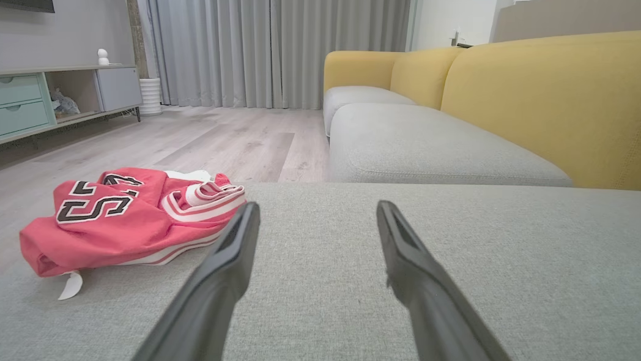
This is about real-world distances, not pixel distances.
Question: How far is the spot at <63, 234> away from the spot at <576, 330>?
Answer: ~43.2 cm

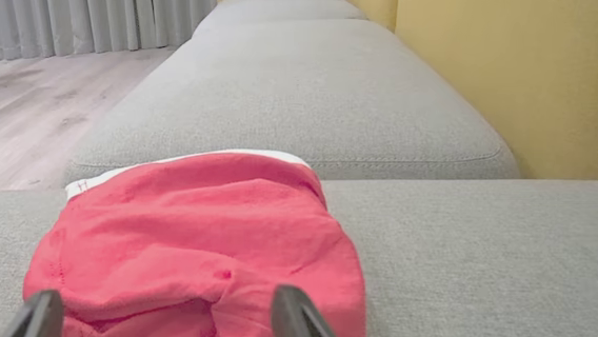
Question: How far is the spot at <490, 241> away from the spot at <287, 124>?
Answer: ~35.7 cm

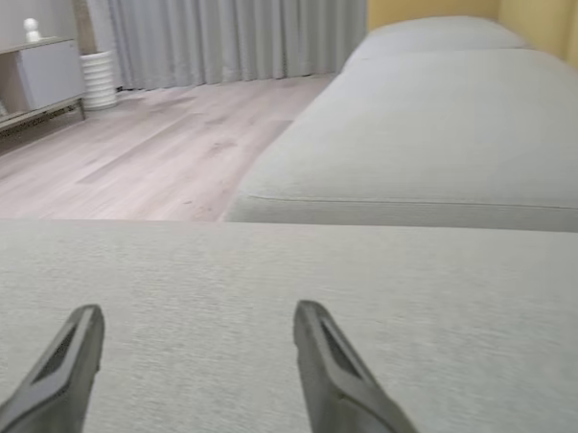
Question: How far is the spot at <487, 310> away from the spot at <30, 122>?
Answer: ~342.2 cm

